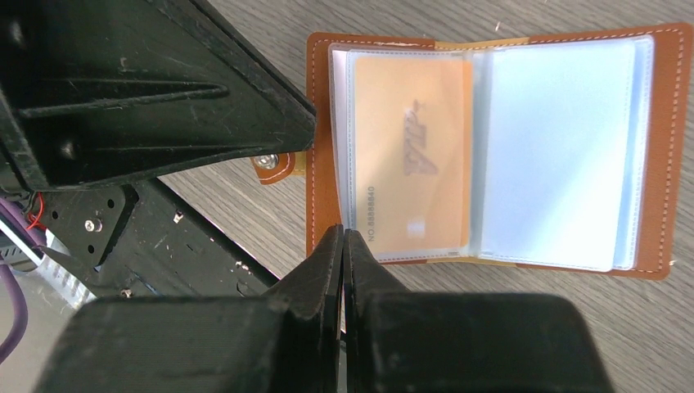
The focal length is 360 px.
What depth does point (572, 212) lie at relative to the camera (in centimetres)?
15.3

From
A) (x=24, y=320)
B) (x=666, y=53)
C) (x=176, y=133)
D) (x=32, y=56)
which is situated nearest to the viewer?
(x=32, y=56)

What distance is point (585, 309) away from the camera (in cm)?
16.3

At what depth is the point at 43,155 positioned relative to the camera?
0.295 ft

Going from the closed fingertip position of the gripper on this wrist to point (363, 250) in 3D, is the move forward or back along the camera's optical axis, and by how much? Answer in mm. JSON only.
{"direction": "back", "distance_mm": 33}

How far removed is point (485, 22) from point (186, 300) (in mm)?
175

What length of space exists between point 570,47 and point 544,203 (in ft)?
0.22

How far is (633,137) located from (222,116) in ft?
0.53

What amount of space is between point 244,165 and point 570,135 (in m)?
0.17

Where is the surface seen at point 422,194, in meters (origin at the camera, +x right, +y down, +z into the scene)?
(0.033, -0.002, 0.160)

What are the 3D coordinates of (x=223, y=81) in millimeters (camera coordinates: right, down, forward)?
(-37, -34, 103)

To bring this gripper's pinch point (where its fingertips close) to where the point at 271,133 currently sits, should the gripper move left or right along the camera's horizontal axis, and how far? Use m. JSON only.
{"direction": "left", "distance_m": 0.023}

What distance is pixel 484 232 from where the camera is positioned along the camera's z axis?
0.17m

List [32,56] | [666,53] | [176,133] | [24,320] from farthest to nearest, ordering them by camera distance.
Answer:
[24,320] > [666,53] > [176,133] > [32,56]

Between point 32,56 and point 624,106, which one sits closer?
point 32,56

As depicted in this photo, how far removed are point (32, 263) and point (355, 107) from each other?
29.6 cm

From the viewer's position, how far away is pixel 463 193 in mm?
163

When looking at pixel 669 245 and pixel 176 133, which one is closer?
pixel 176 133

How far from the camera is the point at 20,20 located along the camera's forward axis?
0.08 m

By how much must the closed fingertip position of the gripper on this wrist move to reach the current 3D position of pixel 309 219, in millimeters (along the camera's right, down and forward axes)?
(-19, -5, 46)

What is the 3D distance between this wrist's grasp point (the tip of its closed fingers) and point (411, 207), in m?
0.04

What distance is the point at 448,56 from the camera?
160 mm

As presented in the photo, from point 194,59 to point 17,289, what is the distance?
0.967 ft

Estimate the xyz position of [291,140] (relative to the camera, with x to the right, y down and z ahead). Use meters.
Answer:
(-0.020, -0.020, 0.124)

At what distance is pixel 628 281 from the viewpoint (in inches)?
6.14

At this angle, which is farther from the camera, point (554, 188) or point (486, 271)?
point (486, 271)

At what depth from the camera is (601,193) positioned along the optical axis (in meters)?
0.15
